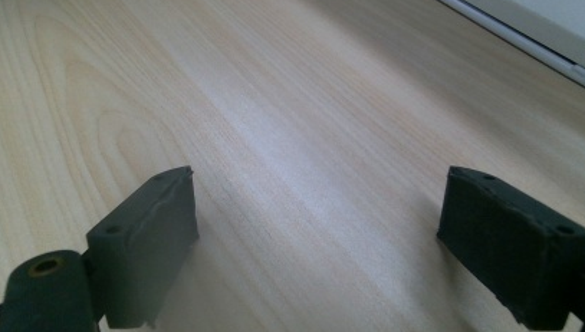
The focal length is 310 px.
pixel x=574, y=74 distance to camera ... 0.130m
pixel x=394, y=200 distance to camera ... 0.106m
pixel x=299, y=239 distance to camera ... 0.100m
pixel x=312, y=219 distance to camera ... 0.103m
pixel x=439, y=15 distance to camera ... 0.153m
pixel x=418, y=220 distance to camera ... 0.102m
